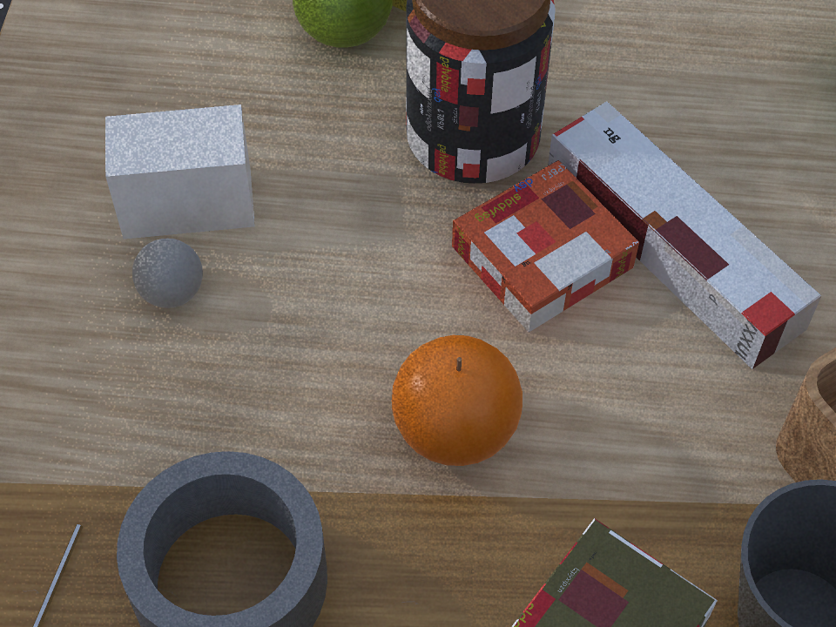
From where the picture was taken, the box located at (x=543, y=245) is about 839 mm away.
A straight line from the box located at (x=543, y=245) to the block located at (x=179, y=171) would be 216 mm long.
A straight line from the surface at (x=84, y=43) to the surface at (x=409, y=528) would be 417 mm long.
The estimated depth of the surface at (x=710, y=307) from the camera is 828 mm.
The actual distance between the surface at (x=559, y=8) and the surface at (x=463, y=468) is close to 360 mm.
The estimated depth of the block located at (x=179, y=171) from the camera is 828 mm.
